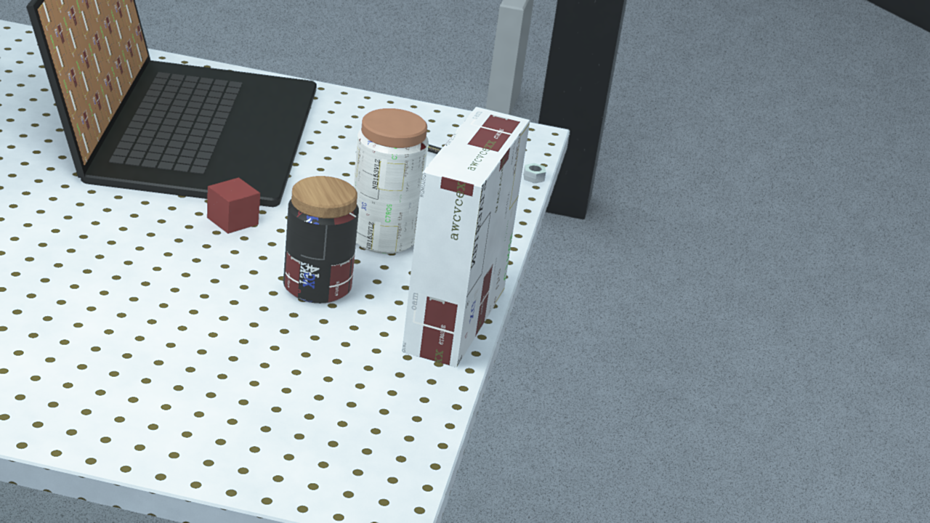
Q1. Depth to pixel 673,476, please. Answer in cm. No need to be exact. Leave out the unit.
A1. 247

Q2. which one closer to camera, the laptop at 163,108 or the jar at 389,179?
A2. jar

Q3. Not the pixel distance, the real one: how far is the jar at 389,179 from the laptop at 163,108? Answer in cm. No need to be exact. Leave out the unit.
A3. 42

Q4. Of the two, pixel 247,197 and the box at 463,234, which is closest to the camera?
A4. box at 463,234

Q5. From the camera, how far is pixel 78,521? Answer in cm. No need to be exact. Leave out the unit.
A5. 222

